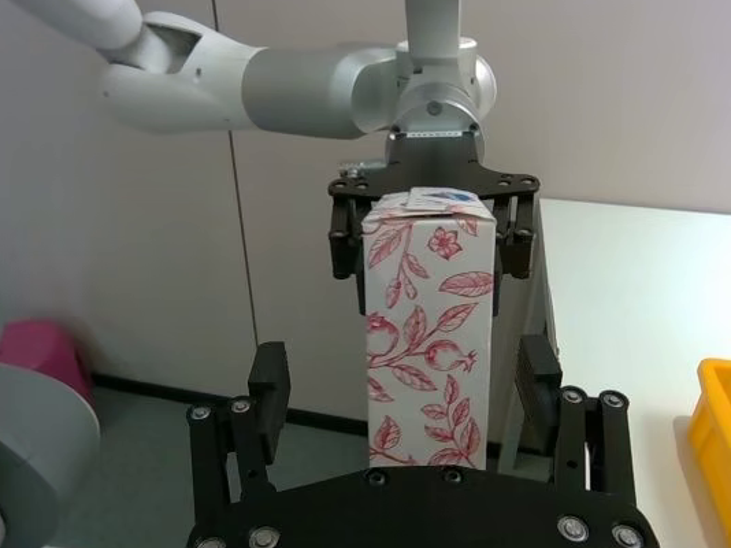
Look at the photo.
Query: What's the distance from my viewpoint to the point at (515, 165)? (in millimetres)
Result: I'd say 872 mm.
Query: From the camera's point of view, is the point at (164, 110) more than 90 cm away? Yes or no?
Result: no
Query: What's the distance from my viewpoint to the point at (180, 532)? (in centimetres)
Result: That's 105.4 cm.
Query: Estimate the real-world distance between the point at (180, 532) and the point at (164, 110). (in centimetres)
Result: Around 87.4 cm, point to point.
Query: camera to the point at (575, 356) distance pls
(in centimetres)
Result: 55.5 cm, roughly.
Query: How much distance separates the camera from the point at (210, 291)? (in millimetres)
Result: 1141 mm or so.
